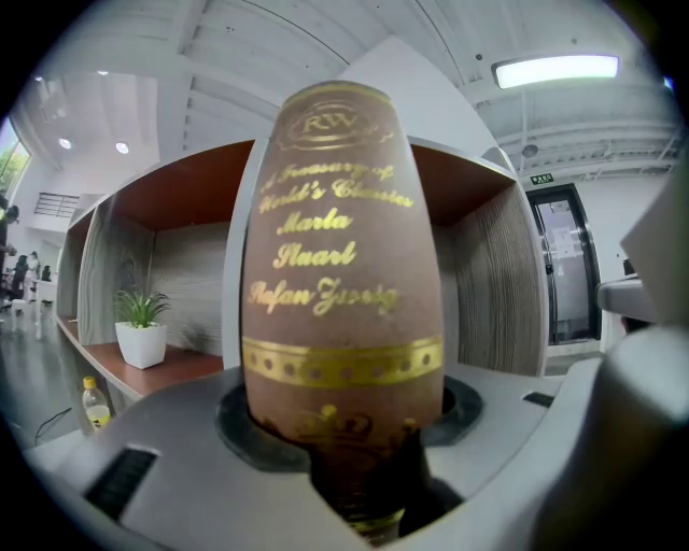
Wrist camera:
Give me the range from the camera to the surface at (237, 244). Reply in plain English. The picture puts the surface at (237, 244) at a depth of 7.8 centimetres.
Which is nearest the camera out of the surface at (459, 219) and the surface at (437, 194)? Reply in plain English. Comparing the surface at (459, 219) and the surface at (437, 194), the smaller distance from the camera belongs to the surface at (437, 194).
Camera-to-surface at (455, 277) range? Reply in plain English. The distance between the lens and the surface at (455, 277) is 23.2 centimetres.
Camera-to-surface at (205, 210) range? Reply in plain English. Looking through the camera, the surface at (205, 210) is about 17.6 centimetres away.
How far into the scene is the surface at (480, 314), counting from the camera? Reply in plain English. The range from the camera to the surface at (480, 314) is 18.0 centimetres.
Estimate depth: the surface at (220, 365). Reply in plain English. The depth at the surface at (220, 365) is 15.6 centimetres.
